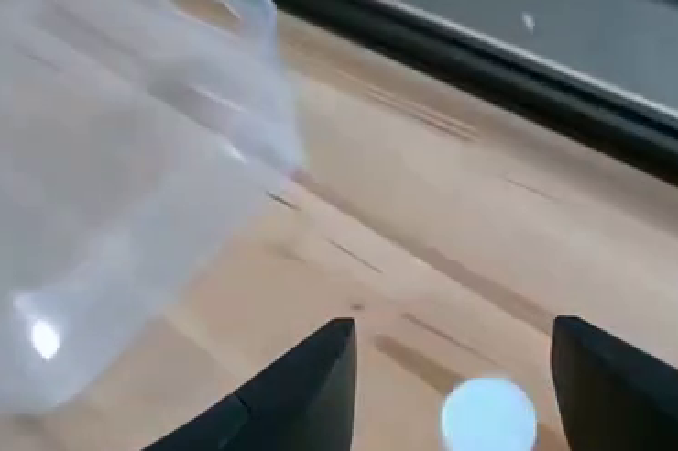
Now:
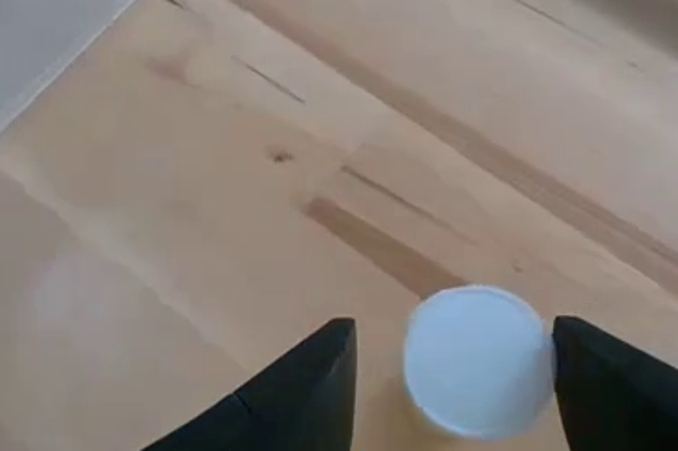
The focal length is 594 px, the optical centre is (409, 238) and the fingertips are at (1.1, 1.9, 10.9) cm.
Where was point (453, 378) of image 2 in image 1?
[484, 431]
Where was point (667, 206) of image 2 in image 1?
[647, 332]
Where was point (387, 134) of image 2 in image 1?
[435, 290]
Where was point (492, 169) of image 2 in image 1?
[512, 311]
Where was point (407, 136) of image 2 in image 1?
[449, 290]
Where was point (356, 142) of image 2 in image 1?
[413, 295]
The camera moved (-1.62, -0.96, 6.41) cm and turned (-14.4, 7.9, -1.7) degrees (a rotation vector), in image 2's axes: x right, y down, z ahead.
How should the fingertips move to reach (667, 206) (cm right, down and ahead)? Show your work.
Same point in image 1: (647, 332)
Lens distortion: small
Corrected for the turn = (647, 332) rotated by (14.4, -7.9, 1.7) degrees = (554, 186)
Parallax in x = 554 - 667 = -113 px
Pixels from centre = 554 - 409 = 145 px
Depth = (focal length * move right - pixels from centre * move ahead) / parallax = (594 * (-1.62) - 145 * 6.41) / (-113) = (-962.28 - 929.45) / (-113) = -1891.73 / (-113) = 16.7 cm
Right of the camera = (x - centre x) * depth / focal length = (667 - 409) * 16.7 / 594 = 7.3 cm
Down from the camera = (y - centre y) * depth / focal length = (206 - 238) * 16.7 / 594 = -0.9 cm
Offset = (right, down, depth) - fingertips = (7.3, -0.9, 16.7) - (1.1, 1.9, 10.9) = (6.2, -2.8, 5.8) cm
Between the fingers? no
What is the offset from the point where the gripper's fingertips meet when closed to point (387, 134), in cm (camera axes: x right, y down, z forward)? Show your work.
Same point in image 1: (435, 290)
Lens distortion: small
Corrected for the turn = (435, 290) rotated by (14.4, -7.9, 1.7) degrees = (353, 139)
Parallax in x = 353 - 387 = -34 px
Pixels from centre = 353 - 409 = -56 px
Depth = (focal length * move right - pixels from centre * move ahead) / parallax = (594 * (-1.62) - (-56) * 6.41) / (-34) = (-962.28 - (-358.96)) / (-34) = -603.32 / (-34) = 17.7 cm
Right of the camera = (x - centre x) * depth / focal length = (387 - 409) * 17.7 / 594 = -0.7 cm
Down from the camera = (y - centre y) * depth / focal length = (134 - 238) * 17.7 / 594 = -3.1 cm
Offset = (right, down, depth) - fingertips = (-0.7, -3.1, 17.7) - (1.1, 1.9, 10.9) = (-1.8, -5.0, 6.8) cm
Between the fingers? no
